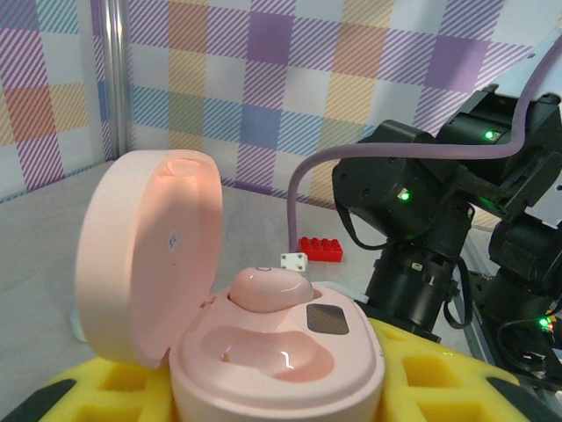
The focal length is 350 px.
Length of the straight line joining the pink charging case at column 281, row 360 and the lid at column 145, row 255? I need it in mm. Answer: Roughly 31 mm.
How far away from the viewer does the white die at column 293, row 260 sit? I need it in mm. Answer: Roughly 279 mm.
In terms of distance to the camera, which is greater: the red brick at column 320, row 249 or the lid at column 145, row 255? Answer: The red brick.
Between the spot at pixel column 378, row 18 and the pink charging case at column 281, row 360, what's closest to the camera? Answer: The pink charging case at column 281, row 360.
